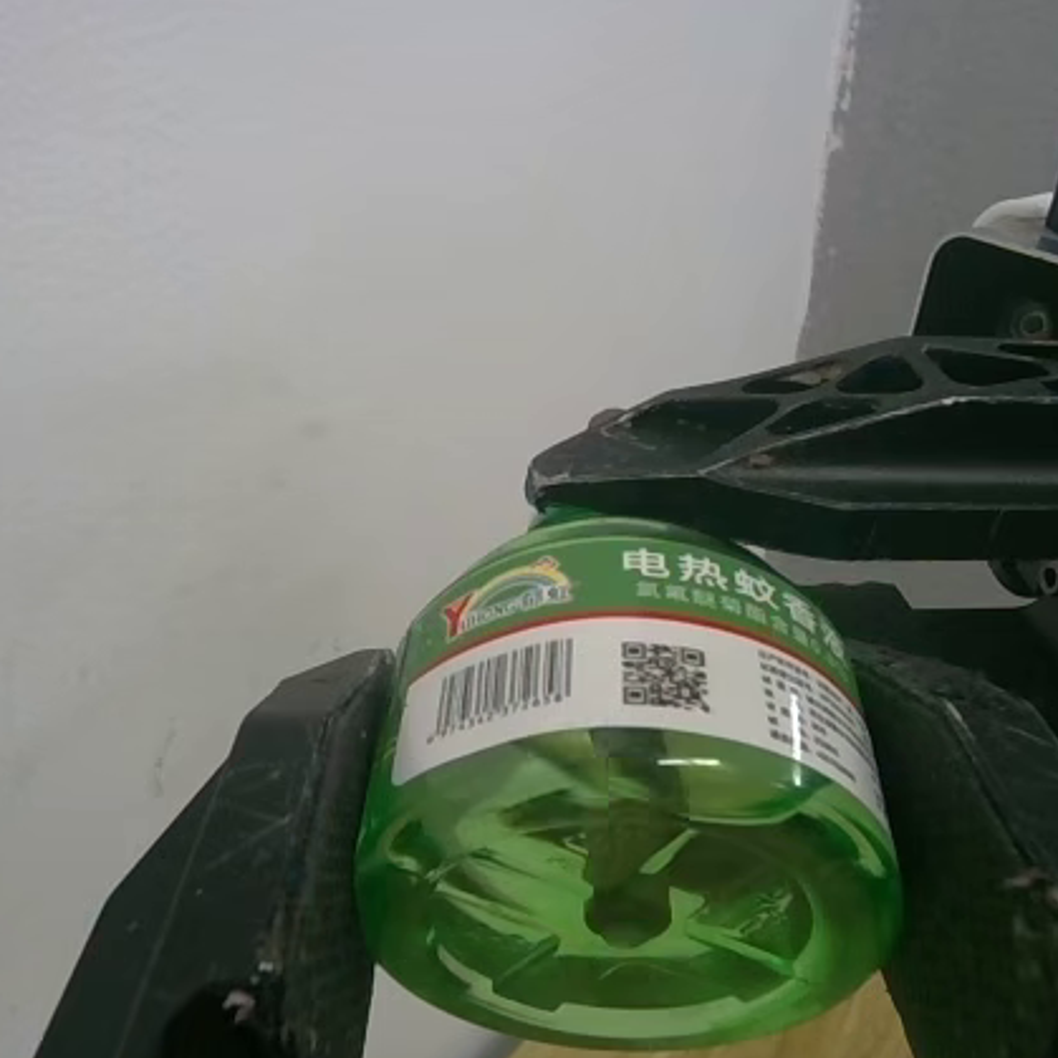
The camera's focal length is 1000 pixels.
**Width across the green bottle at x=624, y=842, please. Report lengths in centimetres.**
Roughly 3.8 cm.

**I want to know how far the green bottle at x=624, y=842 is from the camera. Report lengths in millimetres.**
Roughly 71 mm.

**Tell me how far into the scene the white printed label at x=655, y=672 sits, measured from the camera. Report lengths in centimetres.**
Roughly 7.0 cm.

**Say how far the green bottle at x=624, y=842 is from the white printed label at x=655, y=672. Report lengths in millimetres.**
Roughly 12 mm.

